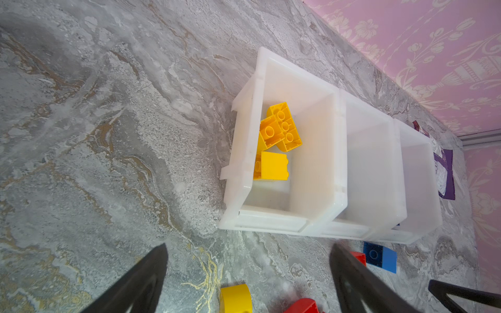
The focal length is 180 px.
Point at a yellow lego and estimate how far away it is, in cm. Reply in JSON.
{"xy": [235, 301], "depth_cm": 19.2}
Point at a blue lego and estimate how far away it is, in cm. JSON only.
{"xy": [380, 256], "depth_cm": 28.9}
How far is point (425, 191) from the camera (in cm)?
30.3
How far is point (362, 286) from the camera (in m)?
0.068
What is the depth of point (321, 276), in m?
0.264
